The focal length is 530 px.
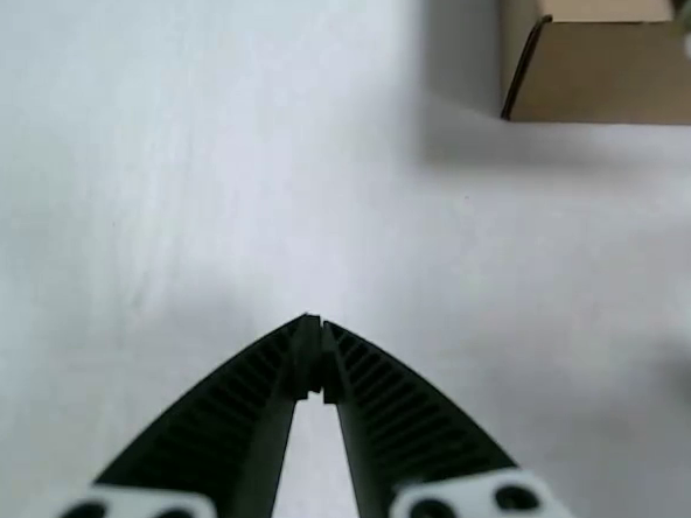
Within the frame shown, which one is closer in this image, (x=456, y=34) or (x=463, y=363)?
(x=463, y=363)

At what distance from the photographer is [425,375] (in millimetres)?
171

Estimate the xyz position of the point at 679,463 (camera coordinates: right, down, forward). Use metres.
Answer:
(0.100, 0.061, 0.157)

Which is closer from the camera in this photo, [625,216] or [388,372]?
[388,372]

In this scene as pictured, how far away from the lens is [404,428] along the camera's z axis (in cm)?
9.4

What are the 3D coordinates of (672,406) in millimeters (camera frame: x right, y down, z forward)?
(101, 45, 162)

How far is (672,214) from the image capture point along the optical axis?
183mm

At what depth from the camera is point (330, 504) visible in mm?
161

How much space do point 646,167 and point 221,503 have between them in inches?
7.15

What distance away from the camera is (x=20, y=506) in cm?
16.7

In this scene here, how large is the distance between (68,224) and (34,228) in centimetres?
1.3

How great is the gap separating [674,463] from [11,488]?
20.6cm

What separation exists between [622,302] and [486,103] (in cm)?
8.8

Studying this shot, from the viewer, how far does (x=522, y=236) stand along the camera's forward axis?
0.18 metres

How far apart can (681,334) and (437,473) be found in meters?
0.13

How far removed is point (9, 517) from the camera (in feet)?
0.54

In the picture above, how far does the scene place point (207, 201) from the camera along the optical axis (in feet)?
0.65

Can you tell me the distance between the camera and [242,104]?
0.21m

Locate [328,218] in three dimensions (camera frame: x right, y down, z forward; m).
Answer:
(-0.006, -0.015, 0.192)

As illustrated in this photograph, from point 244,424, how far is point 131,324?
10.5cm

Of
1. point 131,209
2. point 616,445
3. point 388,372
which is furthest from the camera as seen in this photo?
point 131,209

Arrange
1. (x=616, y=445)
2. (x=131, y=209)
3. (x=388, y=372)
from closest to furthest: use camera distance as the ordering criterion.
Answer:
(x=388, y=372)
(x=616, y=445)
(x=131, y=209)
